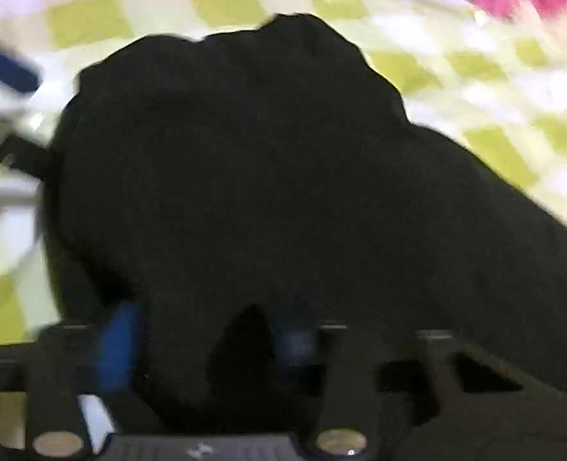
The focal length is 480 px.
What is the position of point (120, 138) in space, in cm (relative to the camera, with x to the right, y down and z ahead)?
(-6.0, -3.4, 16.9)

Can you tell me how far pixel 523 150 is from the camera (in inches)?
13.34

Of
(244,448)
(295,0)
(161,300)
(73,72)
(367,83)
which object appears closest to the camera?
(244,448)

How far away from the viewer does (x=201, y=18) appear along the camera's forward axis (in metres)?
0.34

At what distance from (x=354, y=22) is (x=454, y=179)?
27.1 centimetres

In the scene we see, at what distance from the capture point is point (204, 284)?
14.3 cm

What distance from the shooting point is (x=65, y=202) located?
0.511 feet

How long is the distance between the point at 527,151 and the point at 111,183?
0.32m

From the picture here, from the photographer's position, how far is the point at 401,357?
0.09m

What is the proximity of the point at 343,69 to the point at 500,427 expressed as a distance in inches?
7.80

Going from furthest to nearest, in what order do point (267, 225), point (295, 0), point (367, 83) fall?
1. point (295, 0)
2. point (367, 83)
3. point (267, 225)

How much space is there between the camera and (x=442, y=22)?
47.1 centimetres

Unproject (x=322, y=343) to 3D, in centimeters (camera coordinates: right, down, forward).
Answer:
(0.9, 2.3, 9.9)

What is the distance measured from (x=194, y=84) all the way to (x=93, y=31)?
0.16 meters

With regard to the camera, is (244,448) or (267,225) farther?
(267,225)

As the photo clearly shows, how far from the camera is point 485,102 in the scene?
1.248 feet

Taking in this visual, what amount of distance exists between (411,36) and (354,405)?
1.405 feet

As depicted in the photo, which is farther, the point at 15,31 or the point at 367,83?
the point at 15,31

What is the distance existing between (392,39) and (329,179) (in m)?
0.29

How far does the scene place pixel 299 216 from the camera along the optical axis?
0.549 ft

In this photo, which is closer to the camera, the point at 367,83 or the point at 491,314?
the point at 491,314

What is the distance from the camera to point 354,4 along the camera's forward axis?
42.6cm

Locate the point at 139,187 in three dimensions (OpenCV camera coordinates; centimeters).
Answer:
(-4.9, -1.5, 15.9)
